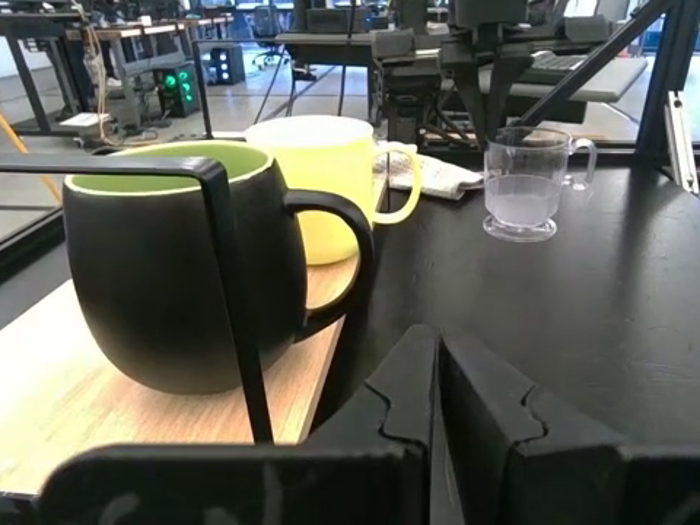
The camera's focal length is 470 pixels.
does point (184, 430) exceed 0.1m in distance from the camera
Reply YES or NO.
YES.
